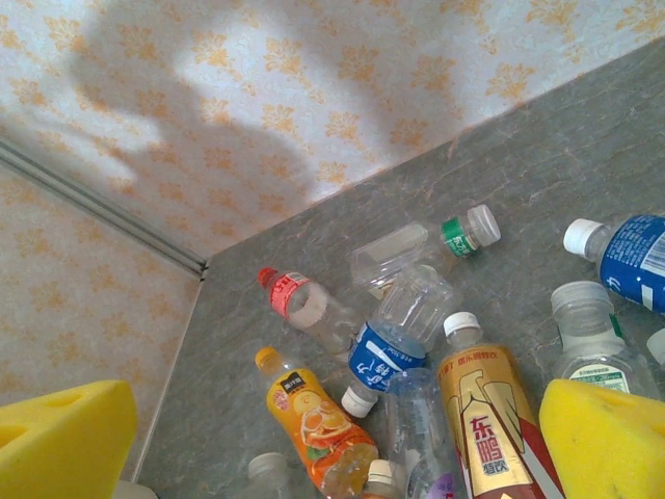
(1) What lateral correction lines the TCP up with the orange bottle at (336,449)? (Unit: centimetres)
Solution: 0.1 cm to the left
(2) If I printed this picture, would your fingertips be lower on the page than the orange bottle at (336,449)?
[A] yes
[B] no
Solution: B
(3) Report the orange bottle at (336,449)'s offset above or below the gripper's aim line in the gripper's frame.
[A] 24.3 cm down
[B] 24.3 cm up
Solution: A
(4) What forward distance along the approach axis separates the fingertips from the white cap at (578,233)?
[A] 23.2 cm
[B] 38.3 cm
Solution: A
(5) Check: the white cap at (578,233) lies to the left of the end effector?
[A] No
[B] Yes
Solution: A
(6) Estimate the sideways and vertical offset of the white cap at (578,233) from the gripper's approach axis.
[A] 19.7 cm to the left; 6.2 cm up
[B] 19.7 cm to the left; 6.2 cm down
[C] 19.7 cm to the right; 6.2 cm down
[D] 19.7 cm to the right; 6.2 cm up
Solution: C
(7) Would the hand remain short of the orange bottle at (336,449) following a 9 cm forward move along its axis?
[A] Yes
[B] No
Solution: A
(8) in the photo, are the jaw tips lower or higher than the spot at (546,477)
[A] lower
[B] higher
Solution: B
